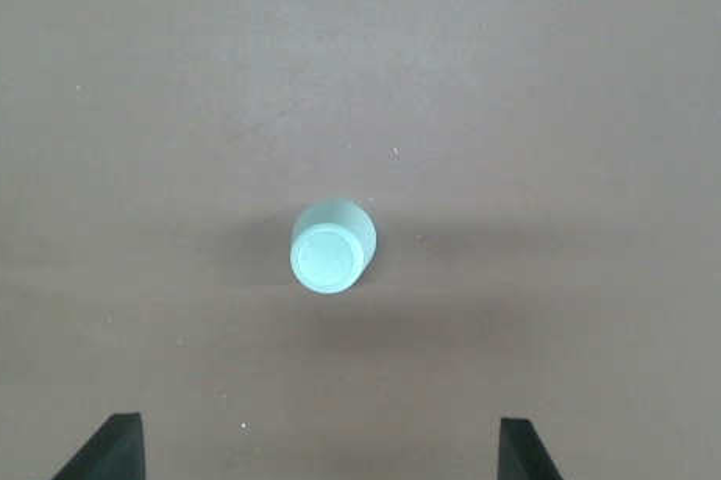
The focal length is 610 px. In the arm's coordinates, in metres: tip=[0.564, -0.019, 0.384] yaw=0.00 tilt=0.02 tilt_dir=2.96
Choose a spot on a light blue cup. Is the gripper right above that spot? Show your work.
Light blue cup: pixel (334, 240)
Going straight down, the gripper lands at: (358, 245)
Offset right in the picture ≈ -0.018 m
Offset up in the picture ≈ 0.005 m
Picture right, in the arm's axes = (cos(yaw), sin(yaw)) = (cos(0.00), sin(0.00)) = (1.000, 0.000)
Picture up, in the arm's axes = (-sin(yaw), cos(yaw)) = (0.000, 1.000)
Move = offset right × picture right + offset up × picture up = -0.018 × (1.000, 0.000) + 0.005 × (0.000, 1.000) = (-0.018, 0.005) m
Goal = tip + move = (0.564, -0.019) + (-0.018, 0.005) = (0.546, -0.014) m
Distance to move = √((-0.018)² + 0.005²) = 0.019 m
Lined up (within 0.02 m)? 0.019 < 0.02, so yes
